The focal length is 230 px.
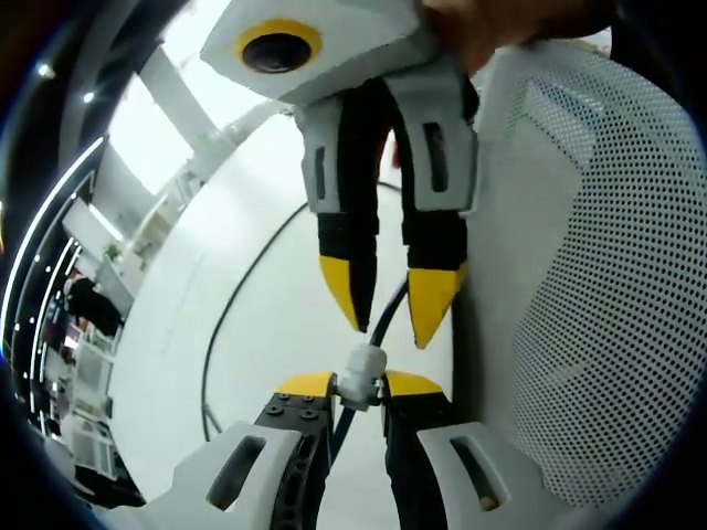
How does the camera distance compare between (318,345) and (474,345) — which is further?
(318,345)

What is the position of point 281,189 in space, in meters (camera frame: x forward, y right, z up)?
(0.536, -0.188, 0.193)

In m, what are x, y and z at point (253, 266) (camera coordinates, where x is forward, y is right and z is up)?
(0.392, -0.186, 0.001)

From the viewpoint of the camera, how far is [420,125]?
7.3 cm

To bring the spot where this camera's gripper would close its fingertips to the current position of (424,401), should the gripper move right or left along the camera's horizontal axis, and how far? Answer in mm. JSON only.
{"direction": "right", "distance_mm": 22}

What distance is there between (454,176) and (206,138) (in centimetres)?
311.1

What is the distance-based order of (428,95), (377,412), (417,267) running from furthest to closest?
(377,412)
(417,267)
(428,95)

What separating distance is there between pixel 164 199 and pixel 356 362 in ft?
12.057

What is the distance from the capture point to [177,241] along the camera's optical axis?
73.4cm

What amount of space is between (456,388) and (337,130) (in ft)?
0.715

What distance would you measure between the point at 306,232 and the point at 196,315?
0.290m

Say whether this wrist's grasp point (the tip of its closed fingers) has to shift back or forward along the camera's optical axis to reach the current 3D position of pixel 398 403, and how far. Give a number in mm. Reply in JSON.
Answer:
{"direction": "back", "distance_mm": 40}

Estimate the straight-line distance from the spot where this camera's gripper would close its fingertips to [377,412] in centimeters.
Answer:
10.7

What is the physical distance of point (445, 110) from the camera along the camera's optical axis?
0.215ft

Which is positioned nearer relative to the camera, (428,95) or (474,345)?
(428,95)

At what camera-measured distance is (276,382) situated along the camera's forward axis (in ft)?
0.800

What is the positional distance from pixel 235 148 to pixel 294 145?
0.978 meters

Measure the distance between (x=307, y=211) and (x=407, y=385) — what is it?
15.16 inches

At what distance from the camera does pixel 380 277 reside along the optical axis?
27.5 centimetres

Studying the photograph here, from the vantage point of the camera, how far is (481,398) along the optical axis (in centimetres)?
16.3

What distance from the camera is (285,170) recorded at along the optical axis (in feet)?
1.973

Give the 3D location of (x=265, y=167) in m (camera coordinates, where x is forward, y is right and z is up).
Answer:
(0.707, -0.313, 0.343)

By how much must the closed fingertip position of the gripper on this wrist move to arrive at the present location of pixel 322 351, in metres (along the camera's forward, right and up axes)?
(0.133, -0.043, -0.036)

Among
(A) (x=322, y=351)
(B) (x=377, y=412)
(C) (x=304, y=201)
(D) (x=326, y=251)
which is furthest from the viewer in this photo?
(C) (x=304, y=201)

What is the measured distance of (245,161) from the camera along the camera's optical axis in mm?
916

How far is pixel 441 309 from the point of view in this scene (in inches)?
3.66

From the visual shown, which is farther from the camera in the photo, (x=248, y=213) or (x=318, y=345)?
(x=248, y=213)
